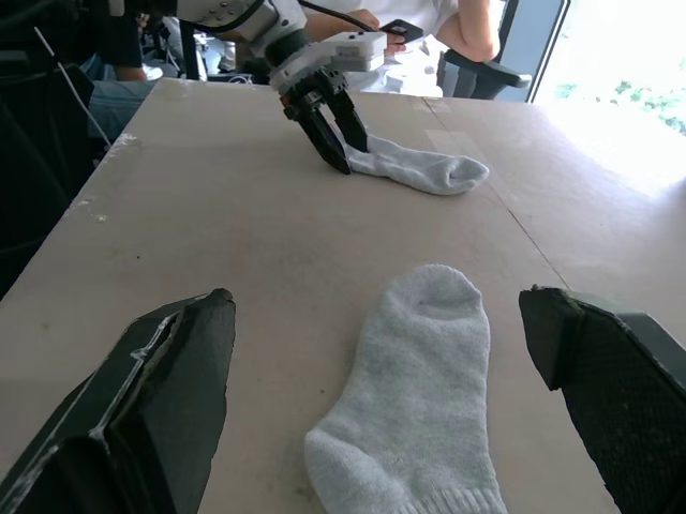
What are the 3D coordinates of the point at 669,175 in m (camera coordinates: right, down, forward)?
(0.386, -0.095, 0.486)

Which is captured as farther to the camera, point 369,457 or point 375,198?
point 375,198

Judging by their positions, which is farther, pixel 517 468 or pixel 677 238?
pixel 677 238

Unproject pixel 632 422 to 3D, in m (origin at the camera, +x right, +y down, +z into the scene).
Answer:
(0.048, 0.027, 0.067)

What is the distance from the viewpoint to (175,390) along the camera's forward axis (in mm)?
66

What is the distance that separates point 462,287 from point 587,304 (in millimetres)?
201

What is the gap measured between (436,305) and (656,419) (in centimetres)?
21.2

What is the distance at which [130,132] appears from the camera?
1.500ft

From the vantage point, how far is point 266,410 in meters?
0.21

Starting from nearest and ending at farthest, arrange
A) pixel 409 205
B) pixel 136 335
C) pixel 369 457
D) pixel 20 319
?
pixel 136 335
pixel 369 457
pixel 20 319
pixel 409 205

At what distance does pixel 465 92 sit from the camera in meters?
1.08

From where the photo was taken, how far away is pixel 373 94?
25.03 inches

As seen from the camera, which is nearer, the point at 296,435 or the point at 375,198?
the point at 296,435

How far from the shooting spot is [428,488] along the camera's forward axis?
0.603 ft

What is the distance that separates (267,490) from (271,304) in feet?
0.38

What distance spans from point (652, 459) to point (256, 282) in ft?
0.81

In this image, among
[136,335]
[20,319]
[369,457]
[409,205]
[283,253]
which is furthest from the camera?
[409,205]

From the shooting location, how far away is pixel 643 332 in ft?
0.23

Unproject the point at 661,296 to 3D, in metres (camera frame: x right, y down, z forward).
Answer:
(0.237, 0.030, 0.305)

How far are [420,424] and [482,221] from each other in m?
0.22

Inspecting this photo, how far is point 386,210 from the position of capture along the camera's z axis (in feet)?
1.22

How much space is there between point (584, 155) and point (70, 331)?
0.56 metres

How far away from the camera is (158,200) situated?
35.6 cm
